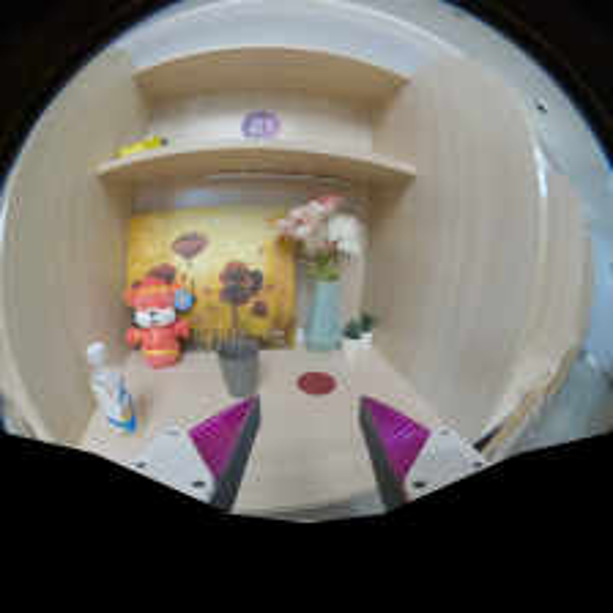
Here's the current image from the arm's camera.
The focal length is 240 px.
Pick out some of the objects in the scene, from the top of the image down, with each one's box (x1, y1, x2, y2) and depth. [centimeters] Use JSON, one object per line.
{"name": "pink and white flower bouquet", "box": [276, 194, 364, 282], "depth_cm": 53.6}
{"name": "poppy flower painting", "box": [126, 205, 296, 350], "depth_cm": 62.7}
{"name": "red bear figurine", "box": [126, 276, 189, 369], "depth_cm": 50.2}
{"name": "teal vase", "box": [304, 282, 342, 353], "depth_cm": 63.2}
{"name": "small potted plant", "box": [361, 312, 378, 350], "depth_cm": 68.7}
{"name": "small potted plant", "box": [342, 317, 361, 356], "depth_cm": 66.4}
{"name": "gray cup", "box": [216, 339, 260, 400], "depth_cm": 50.6}
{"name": "dark red round coaster", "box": [298, 372, 337, 394], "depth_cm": 53.9}

